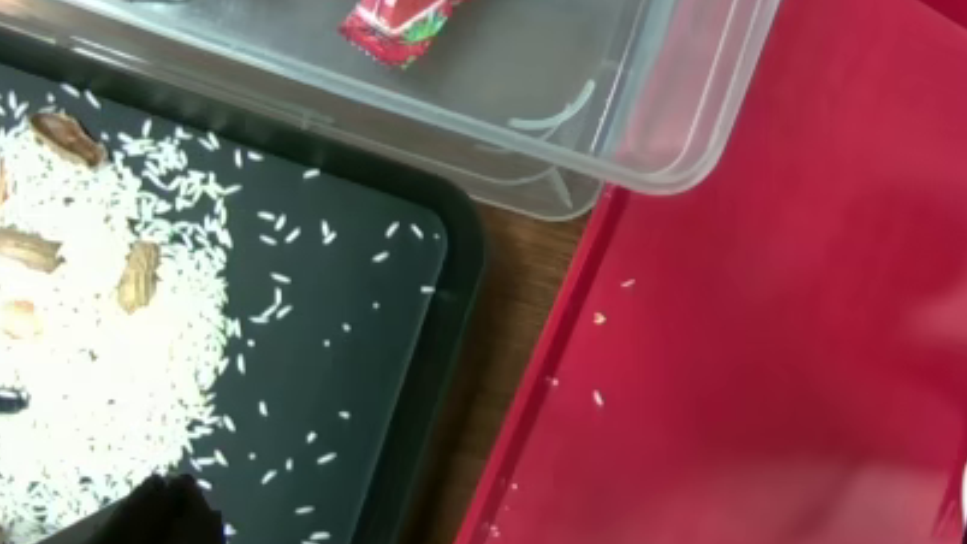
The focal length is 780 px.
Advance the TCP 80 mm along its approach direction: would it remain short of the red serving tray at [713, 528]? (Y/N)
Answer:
Y.
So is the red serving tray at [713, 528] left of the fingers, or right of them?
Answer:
Right.
